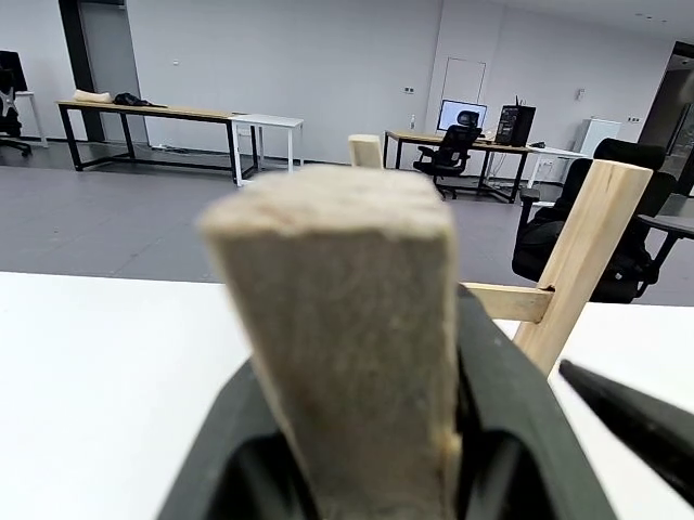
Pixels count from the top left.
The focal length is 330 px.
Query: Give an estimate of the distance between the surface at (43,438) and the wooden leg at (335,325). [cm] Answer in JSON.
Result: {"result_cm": 33.5}
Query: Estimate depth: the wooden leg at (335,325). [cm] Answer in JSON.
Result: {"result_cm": 4.9}
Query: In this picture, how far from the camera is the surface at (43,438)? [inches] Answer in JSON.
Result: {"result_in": 9.9}
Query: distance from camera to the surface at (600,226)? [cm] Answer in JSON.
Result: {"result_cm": 20.3}
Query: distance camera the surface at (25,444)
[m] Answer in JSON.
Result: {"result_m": 0.244}
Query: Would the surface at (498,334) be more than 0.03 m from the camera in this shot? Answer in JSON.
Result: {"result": true}
